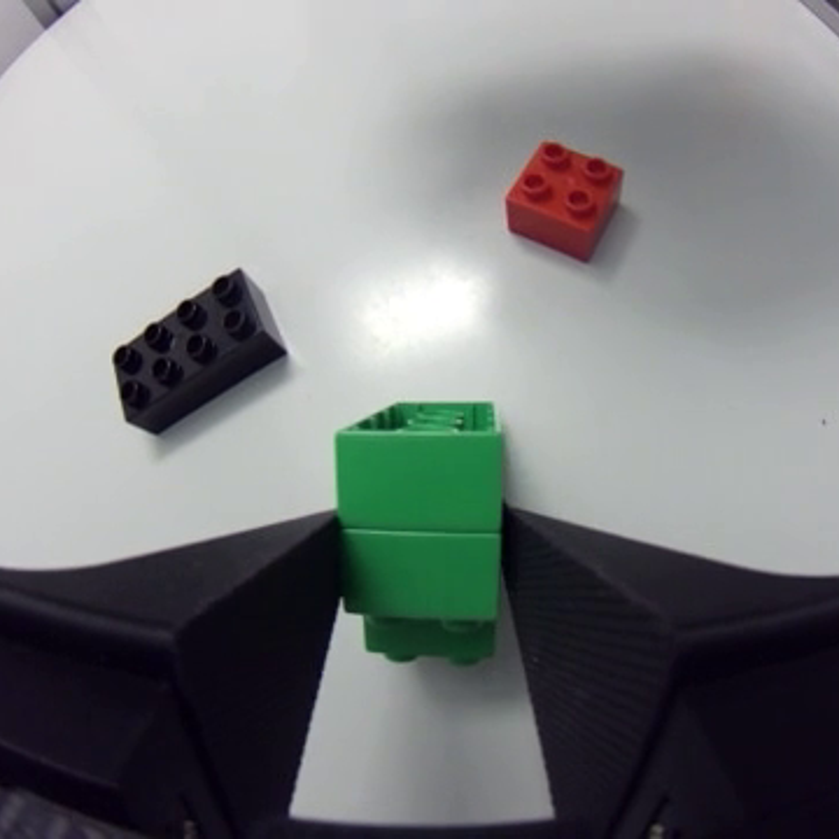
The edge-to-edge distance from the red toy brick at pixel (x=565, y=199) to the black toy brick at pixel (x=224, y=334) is 8.4 cm.
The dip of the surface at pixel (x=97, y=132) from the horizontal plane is 0°.
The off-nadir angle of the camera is 20°.
